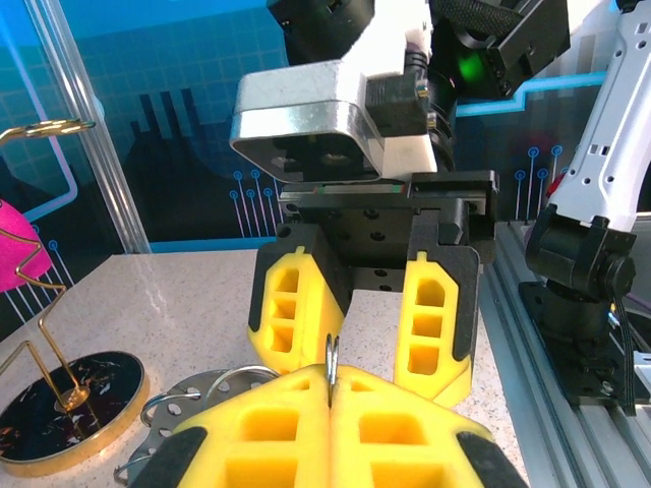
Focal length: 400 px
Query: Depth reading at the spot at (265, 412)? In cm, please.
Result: ~7.2 cm
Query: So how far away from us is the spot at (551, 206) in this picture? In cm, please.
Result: ~39.3 cm
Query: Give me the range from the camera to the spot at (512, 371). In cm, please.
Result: ~42.1 cm
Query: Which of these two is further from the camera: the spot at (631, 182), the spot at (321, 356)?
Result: the spot at (631, 182)
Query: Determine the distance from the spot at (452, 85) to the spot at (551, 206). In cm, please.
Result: ~22.9 cm
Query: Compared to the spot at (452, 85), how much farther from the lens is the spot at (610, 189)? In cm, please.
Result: ~11.9 cm
